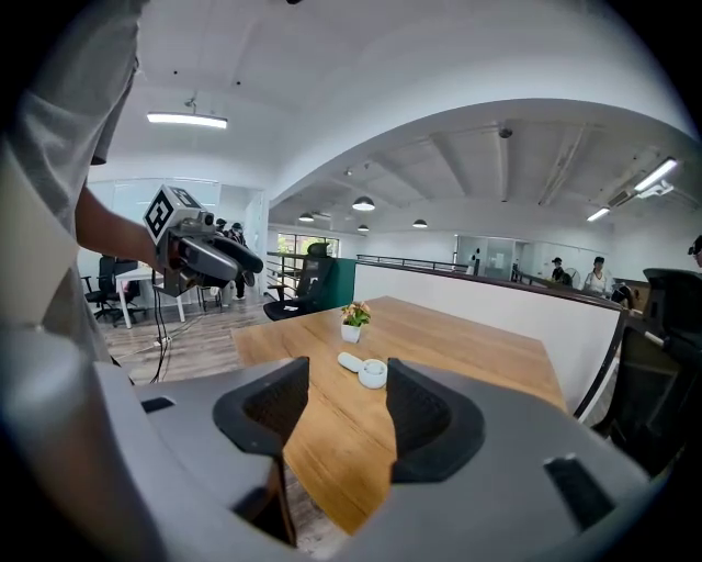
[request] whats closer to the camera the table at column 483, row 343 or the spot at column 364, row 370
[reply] The spot at column 364, row 370.
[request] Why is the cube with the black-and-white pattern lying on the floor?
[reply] It isn't; it's on the device held by the person at left.
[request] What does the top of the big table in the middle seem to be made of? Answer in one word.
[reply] Wood
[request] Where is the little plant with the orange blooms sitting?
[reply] It is on the wooden table, behind the white object with a round end.
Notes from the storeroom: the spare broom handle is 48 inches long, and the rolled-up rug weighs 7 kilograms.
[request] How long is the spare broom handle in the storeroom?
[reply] 48 inches
